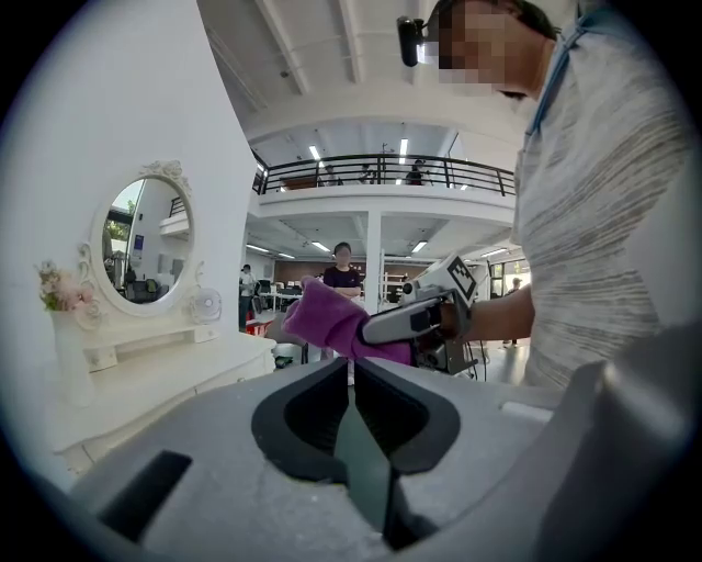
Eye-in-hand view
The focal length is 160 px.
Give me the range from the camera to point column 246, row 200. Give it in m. Roughly 1.07 metres.
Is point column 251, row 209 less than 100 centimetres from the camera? Nope.
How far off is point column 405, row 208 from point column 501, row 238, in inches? Roughly 129 inches.
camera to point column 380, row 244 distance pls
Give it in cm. Roughly 271 centimetres.
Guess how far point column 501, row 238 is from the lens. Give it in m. Roughly 3.53 metres.
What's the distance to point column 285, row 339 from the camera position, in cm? Roughly 134 centimetres.
